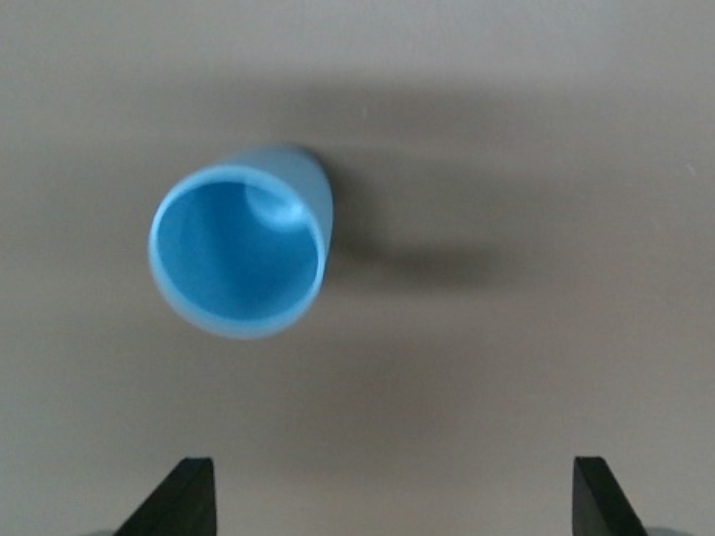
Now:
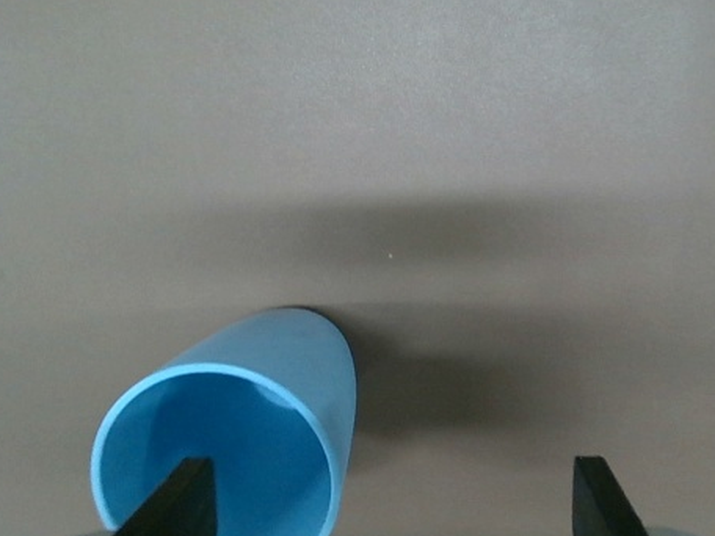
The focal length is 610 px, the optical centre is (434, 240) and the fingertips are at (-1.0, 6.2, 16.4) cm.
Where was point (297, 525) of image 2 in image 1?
[292, 287]
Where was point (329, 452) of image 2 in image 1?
[319, 245]
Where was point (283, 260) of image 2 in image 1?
[277, 108]
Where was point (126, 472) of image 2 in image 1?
[171, 245]
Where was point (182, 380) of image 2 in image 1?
[214, 187]
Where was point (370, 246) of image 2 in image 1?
[349, 105]
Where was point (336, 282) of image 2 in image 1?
[320, 130]
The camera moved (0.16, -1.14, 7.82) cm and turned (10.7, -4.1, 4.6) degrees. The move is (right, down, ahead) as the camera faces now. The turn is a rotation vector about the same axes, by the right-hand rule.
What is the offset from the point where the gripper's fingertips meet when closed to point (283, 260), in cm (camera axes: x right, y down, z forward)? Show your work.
Match in image 1: (277, 108)
Lens distortion: small
Corrected for the turn = (277, 108) rotated by (-10.7, 4.1, -4.6) degrees = (320, 236)
Shift in x = 320 - 283 = 37 px
Pixels from centre = 320 - 434 = -114 px
Depth = (focal length × move right - pixels from centre × move ahead) / shift = (610 × 0.16 - (-114) × 7.82) / 37 = (97.6 - (-891.48)) / 37 = 989.08 / 37 = 26.7 cm
Right of the camera = (x - centre x) × depth / focal length = (283 - 434) × 26.7 / 610 = -6.6 cm
Down from the camera = (y - centre y) × depth / focal length = (260 - 240) × 26.7 / 610 = 0.9 cm
From the fingertips = (right, down, depth) - fingertips = (-6.6, 0.9, 26.7) - (-1.0, 6.2, 16.4) = (-5.6, -5.3, 10.3) cm
Between the fingers? no
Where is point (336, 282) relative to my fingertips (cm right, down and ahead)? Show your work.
Match in image 1: (320, 130)
Lens distortion: small
Corrected for the turn = (320, 130) rotated by (-10.7, 4.1, -4.6) degrees = (362, 253)
Shift in y = 253 - 282 = -29 px
Pixels from centre = 253 - 240 = 13 px
Depth = (focal length × move down - pixels from centre × move ahead) / shift = (610 × (-1.14) - 13 × 7.82) / (-29) = (-695.4 - 101.66) / (-29) = -797.06 / (-29) = 27.5 cm
Right of the camera = (x - centre x) × depth / focal length = (336 - 434) × 27.5 / 610 = -4.4 cm
Down from the camera = (y - centre y) × depth / focal length = (282 - 240) × 27.5 / 610 = 1.9 cm
From the fingertips = (right, down, depth) - fingertips = (-4.4, 1.9, 27.5) - (-1.0, 6.2, 16.4) = (-3.4, -4.3, 11.1) cm
Between the fingers? no
